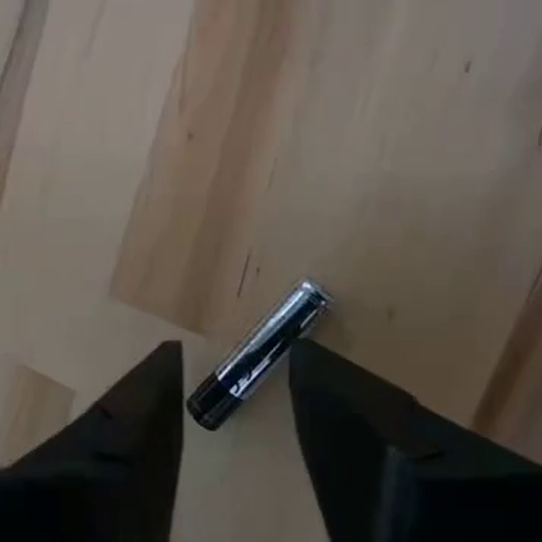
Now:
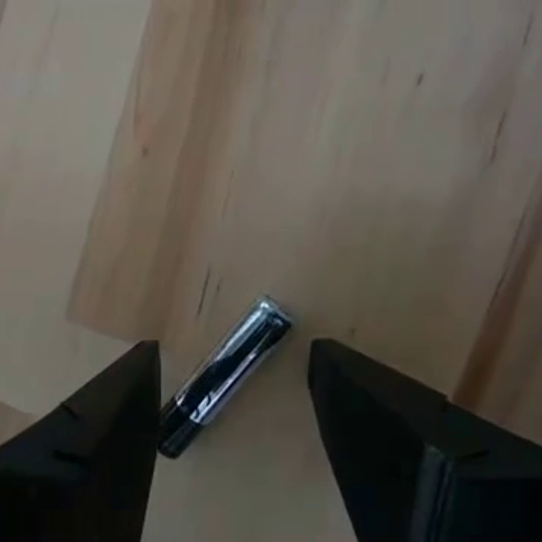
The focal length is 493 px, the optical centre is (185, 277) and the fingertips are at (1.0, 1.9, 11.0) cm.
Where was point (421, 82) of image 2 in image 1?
[468, 70]
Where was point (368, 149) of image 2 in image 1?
[411, 138]
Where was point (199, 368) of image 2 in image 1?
[240, 344]
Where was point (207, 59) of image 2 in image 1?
[252, 49]
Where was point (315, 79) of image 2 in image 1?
[360, 69]
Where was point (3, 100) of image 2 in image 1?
[48, 91]
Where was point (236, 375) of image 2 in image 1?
[275, 352]
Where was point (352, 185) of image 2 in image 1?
[394, 173]
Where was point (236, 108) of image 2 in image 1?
[280, 96]
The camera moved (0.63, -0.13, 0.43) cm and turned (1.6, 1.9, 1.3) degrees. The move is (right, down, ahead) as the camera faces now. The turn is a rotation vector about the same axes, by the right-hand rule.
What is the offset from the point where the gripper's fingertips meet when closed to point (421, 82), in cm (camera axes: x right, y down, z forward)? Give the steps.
Same point in image 1: (468, 70)
Lens distortion: small, but the parallax is too slight for a reliable depth
Estimated depth ≈ 10.3 cm
Right of the camera = (x − centre x) × depth ÷ focal length = (421 − 185) × 10.3 ÷ 493 = 4.9 cm
Down from the camera = (y − centre y) × depth ÷ focal length = (82 − 277) × 10.3 ÷ 493 = -4.1 cm
Offset = (right, down, depth) − fingertips = (4.9, -4.1, 10.3) − (1.0, 1.9, 11.0) = (3.9, -6.0, -0.7) cm
If I closed now, would that point be between the fingertips? no
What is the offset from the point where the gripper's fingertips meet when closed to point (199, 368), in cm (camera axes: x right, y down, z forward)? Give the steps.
Same point in image 1: (240, 344)
Lens distortion: small
With the camera's turn undone = (240, 344) rotated by (-1.6, -1.9, -1.3) degrees = (225, 357)
Parallax in x = 225 − 199 = 26 px
Pixels from centre = 225 − 185 = 40 px
Depth = (focal length × move right − pixels from centre × move ahead) ÷ parallax = (493 × 0.63 − 40 × 0.43) ÷ 26 = (310.59 − 17.2) ÷ 26 = 293.39 ÷ 26 = 11.3 cm
Right of the camera = (x − centre x) × depth ÷ focal length = (199 − 185) × 11.3 ÷ 493 = 0.3 cm
Down from the camera = (y − centre y) × depth ÷ focal length = (368 − 277) × 11.3 ÷ 493 = 2.1 cm
Offset = (right, down, depth) − fingertips = (0.3, 2.1, 11.3) − (1.0, 1.9, 11.0) = (-0.7, 0.2, 0.3) cm
If I closed now, would that point be between the fingertips? yes
